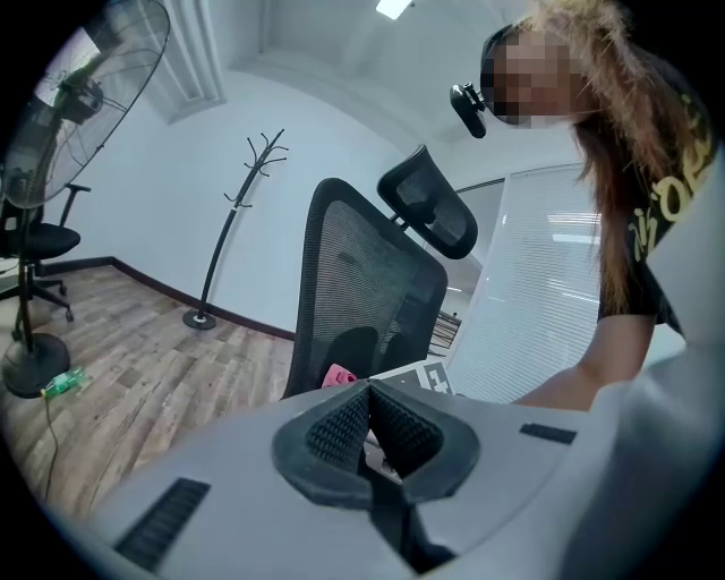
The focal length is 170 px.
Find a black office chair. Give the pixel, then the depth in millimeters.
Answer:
(363, 283), 369 millimeters

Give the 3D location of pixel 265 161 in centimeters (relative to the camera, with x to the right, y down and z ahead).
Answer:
(-86.3, -114.7, 116.7)

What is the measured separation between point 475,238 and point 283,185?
5.080 ft

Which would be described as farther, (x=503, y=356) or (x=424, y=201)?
(x=503, y=356)

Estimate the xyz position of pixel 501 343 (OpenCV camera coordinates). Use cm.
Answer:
(90.4, 34.6, 92.1)

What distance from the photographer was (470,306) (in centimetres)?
120.7

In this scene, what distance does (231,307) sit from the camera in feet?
4.487

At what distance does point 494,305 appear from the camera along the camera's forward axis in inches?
41.16

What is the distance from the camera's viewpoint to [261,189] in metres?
1.216

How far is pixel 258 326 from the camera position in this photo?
1495mm

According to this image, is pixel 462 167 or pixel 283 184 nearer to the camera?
pixel 283 184

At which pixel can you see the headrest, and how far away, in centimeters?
[432,205], 39.7 centimeters

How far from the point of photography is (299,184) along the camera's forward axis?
4.407ft

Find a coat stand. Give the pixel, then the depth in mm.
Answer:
(220, 242), 1076 mm

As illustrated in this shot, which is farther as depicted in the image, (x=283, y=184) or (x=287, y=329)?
(x=287, y=329)

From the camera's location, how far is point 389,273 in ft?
1.407

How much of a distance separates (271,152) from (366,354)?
1.791 metres

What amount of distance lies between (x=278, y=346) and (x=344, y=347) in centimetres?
138.3

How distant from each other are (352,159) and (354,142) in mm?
222

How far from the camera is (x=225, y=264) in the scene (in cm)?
125.9
